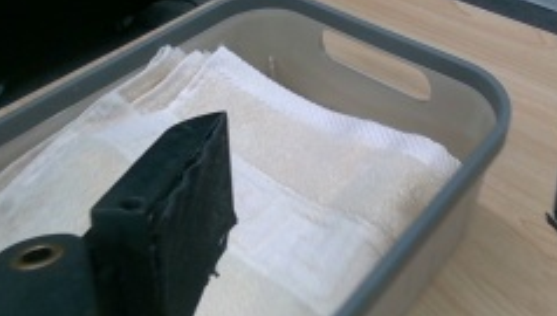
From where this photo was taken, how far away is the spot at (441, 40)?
403 mm.

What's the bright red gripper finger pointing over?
The gripper finger is dark, nearly black, not red, and it's over the pale folded cloths.

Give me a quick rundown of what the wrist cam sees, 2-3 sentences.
A grey plastic bin with a darker rim sits on a light wood-look surface and holds folded white and cream cloths. A dark gripper finger comes in from the lower left, in front of the cloths. The top left corner of the background is very dark.

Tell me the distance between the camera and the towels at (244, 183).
260 mm.

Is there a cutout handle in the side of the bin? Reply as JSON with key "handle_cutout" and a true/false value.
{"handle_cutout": true}

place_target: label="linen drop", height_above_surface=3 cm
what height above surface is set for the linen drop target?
3 cm

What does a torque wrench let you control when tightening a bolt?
The tightening torque applied

